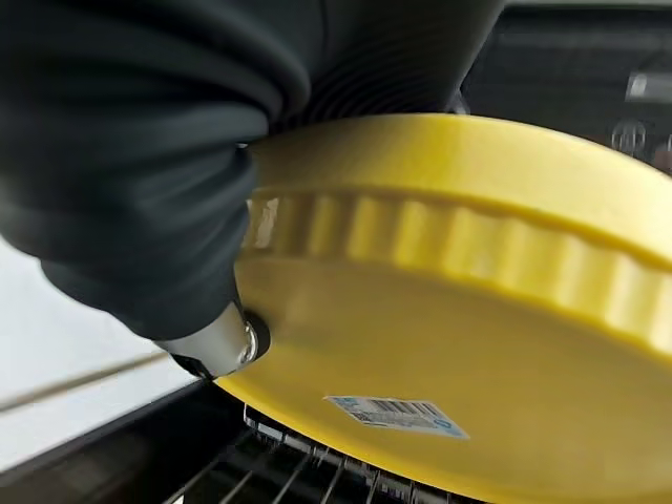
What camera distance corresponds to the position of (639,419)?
90mm

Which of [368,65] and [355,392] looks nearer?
[368,65]

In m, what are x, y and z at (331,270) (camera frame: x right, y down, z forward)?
(0.002, 0.000, 0.070)

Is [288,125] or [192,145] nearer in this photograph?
[192,145]

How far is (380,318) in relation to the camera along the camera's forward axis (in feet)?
0.311

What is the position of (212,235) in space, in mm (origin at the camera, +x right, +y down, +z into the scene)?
(-20, -6, 62)

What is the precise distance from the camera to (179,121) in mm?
48

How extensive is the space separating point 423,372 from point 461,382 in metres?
0.012

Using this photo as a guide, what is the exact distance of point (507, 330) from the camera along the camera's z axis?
7.8 cm

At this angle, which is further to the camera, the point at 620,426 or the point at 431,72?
the point at 620,426

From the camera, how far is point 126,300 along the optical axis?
2.47 inches

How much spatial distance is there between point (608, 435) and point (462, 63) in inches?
4.71

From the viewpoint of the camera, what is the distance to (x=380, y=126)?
0.070 meters

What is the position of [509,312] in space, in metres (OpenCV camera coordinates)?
(0.040, 0.009, 0.069)

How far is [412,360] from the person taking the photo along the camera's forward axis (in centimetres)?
11.1

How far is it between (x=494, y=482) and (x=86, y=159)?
22.8 centimetres

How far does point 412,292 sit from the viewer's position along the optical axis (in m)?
0.078

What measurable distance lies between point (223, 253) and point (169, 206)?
0.61 inches

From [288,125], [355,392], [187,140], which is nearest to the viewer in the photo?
[187,140]

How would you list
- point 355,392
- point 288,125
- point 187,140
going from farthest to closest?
point 355,392 → point 288,125 → point 187,140

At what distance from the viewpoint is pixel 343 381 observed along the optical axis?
0.480 feet

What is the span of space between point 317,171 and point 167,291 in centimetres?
3.8

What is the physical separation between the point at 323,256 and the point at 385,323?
38 millimetres
